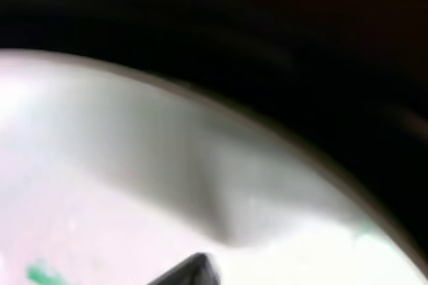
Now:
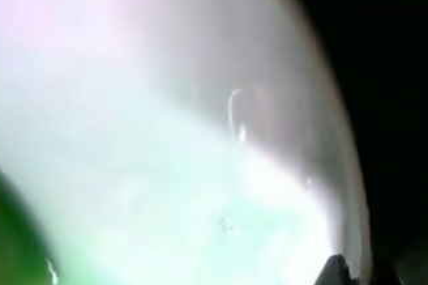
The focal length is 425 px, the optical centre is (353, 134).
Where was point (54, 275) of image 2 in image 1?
out of view
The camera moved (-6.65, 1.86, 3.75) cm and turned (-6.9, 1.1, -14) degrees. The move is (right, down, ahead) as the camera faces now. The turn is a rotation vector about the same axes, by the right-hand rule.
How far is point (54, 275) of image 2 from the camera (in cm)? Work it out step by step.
Same point in image 1: out of view, so can't triangulate
Depth ≈ 14.2 cm
